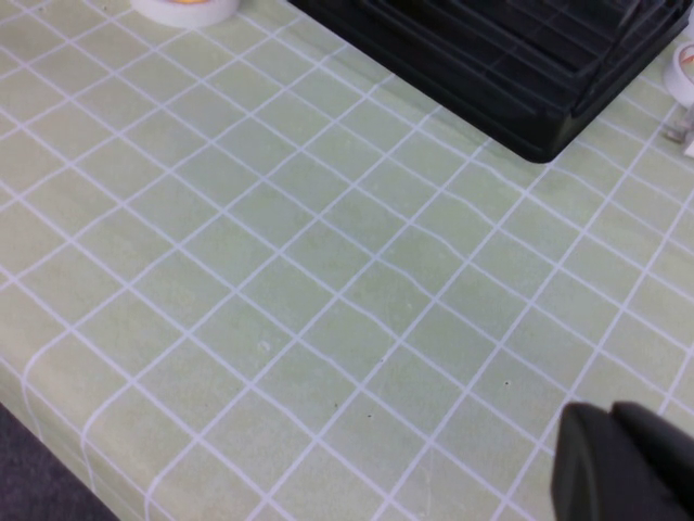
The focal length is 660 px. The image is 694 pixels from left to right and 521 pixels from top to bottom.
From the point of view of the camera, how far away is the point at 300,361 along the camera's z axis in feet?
1.232

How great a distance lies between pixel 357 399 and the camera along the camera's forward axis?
0.367 metres

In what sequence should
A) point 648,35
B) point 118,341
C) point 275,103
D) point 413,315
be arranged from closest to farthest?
point 118,341, point 413,315, point 275,103, point 648,35

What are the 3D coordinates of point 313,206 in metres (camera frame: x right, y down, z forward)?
(-0.021, -0.046, 0.441)

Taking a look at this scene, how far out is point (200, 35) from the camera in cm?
52.2

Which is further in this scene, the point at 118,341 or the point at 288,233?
the point at 288,233

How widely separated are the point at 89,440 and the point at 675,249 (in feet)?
1.304

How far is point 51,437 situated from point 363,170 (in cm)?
26.1

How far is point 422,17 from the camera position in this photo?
516 millimetres

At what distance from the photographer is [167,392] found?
355 millimetres

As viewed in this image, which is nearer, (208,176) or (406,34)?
(208,176)

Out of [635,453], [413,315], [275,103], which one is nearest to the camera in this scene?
[635,453]

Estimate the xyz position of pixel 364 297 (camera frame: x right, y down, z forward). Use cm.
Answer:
(1.2, 1.4, 40.6)

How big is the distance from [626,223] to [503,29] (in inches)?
7.34

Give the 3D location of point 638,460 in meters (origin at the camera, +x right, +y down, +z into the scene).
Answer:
(0.041, 0.026, 0.094)

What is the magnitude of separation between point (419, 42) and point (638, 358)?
27.7 centimetres

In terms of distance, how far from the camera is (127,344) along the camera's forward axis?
0.367 meters

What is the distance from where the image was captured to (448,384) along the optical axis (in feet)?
1.249

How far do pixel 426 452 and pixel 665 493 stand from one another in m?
0.278

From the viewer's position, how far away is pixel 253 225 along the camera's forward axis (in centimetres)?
42.6

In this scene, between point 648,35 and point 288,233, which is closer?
point 288,233

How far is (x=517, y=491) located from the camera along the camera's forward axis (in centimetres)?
35.2

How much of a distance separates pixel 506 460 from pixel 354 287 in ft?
0.440
